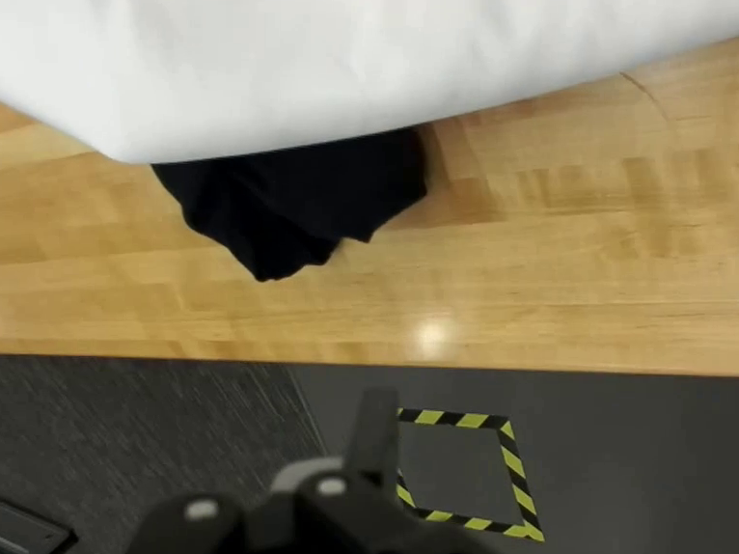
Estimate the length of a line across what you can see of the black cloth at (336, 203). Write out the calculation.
Physical span ≈ 13.6 cm
Opposite edges: (188, 225), (425, 191)
Apparent span = √((425 - 188)² + (225 - 191)²) = 239 px
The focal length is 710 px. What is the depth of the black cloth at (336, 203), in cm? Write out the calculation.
Distance from the camera = focal length × physical span / apparent span = 710 × 13.6 / 239 = 40.4 cm
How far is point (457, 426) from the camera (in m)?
1.81
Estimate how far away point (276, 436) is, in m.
2.31
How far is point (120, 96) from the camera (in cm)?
32.2
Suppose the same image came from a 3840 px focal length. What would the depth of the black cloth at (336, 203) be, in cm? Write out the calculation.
Distance from the camera = focal length × physical span / apparent span = 3840 × 13.6 / 239 = 218.5 cm
